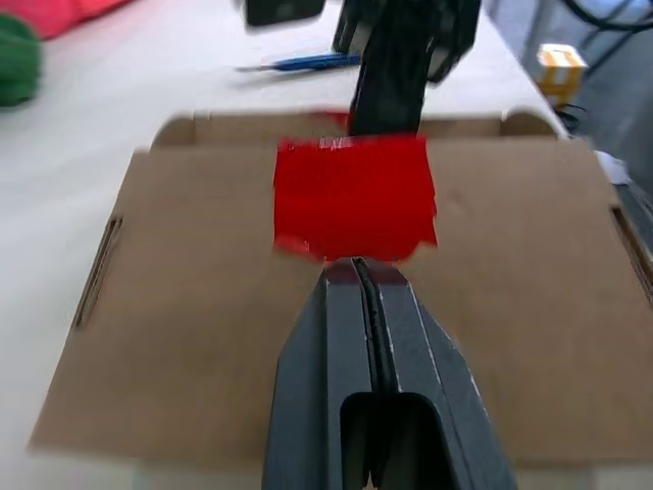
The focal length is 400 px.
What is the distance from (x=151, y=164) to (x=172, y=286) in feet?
0.179

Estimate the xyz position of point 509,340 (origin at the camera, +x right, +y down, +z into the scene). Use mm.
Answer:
(47, 24, 101)

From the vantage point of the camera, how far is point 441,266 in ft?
0.362

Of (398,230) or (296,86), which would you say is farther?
(296,86)

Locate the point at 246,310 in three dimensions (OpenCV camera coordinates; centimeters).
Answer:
(-2.0, 1.7, 10.5)

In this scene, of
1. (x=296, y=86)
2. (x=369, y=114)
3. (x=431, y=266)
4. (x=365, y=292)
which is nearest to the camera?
(x=365, y=292)

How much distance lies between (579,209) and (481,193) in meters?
0.031

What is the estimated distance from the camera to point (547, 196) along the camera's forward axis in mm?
126

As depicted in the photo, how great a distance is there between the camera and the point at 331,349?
6.2 cm

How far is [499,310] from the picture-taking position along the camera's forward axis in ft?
0.343

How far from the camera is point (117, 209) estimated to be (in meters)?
0.133

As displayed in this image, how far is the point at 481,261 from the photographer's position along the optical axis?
0.112 m

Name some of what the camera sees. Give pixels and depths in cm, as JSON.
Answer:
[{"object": "blue cutter", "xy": [301, 63], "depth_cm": 33.4}, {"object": "tape", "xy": [353, 196], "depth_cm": 12.1}]

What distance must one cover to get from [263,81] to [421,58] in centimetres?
18.9

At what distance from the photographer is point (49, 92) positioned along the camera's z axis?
345mm

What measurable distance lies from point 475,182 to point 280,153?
0.064 metres

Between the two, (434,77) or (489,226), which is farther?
(434,77)

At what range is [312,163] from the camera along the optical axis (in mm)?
127
